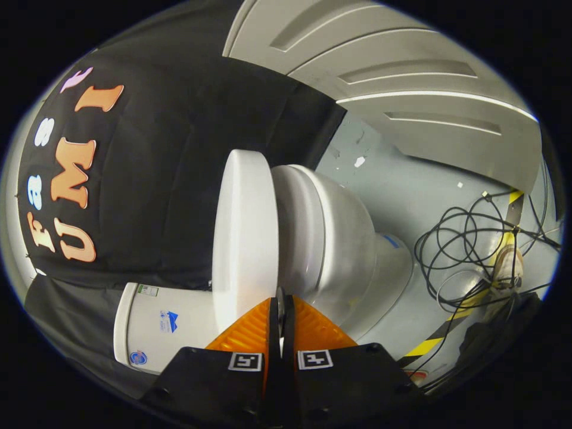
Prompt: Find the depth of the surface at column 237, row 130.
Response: About 84.7 cm.

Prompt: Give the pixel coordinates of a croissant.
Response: This image doesn't seem to have a croissant in it.

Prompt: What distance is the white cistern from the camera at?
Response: Depth: 35.8 cm.

